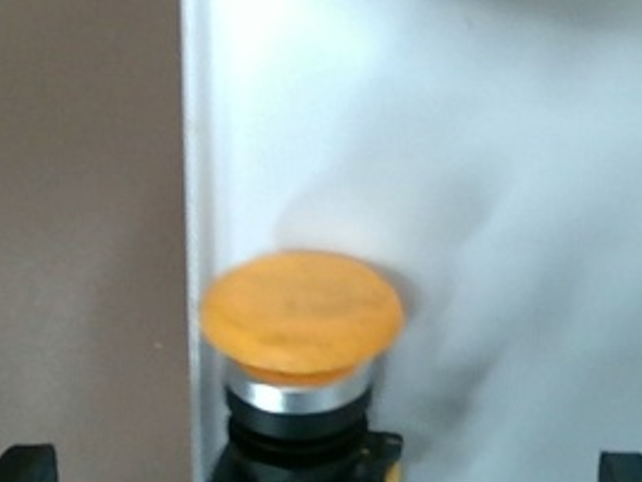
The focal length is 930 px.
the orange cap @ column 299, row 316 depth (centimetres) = 17.4
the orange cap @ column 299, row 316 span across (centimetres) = 3.8
